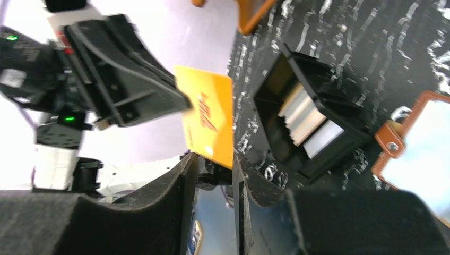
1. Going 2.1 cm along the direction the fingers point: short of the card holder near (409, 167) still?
Yep
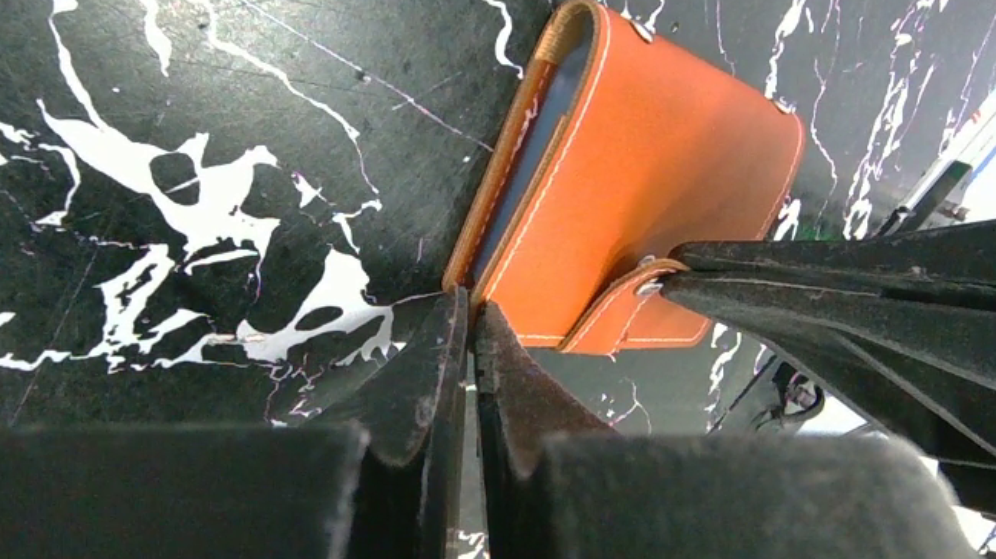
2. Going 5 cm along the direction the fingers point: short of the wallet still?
Nope
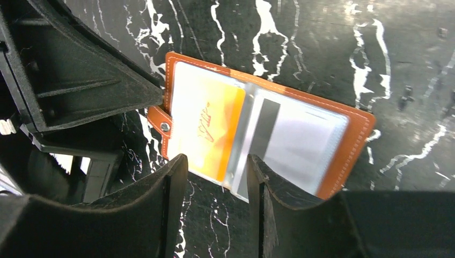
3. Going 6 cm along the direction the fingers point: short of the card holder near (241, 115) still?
Nope
